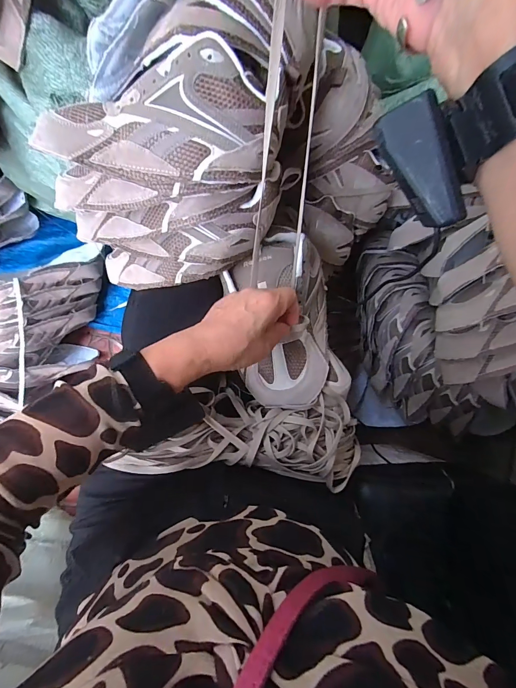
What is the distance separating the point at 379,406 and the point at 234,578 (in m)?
0.73

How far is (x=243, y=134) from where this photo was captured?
27.9 cm

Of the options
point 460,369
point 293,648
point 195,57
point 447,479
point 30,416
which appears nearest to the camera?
point 293,648

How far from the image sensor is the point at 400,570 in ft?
1.56

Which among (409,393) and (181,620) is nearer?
(181,620)

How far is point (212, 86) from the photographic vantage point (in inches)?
10.40

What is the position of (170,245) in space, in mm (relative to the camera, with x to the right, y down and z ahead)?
(-94, -105, 358)

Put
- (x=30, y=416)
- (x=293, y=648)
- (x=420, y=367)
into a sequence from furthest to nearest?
1. (x=420, y=367)
2. (x=30, y=416)
3. (x=293, y=648)

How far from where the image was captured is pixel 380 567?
476 millimetres

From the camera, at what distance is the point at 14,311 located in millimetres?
682

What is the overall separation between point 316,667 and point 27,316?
776 mm

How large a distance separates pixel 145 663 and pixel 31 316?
733 millimetres

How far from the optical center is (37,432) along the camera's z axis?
215mm

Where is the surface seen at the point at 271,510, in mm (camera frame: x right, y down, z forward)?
(12, 153, 307)

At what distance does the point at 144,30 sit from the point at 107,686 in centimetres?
45.2

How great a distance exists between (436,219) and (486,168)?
0.03 metres

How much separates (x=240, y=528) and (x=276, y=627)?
0.382 feet

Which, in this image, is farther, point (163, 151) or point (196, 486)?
point (196, 486)

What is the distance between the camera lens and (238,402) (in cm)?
40.6

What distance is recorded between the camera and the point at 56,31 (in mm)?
383

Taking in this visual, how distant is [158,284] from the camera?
386 millimetres

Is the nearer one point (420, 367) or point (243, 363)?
point (243, 363)

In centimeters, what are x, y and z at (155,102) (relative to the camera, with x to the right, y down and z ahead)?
(-8.5, -20.0, 27.6)
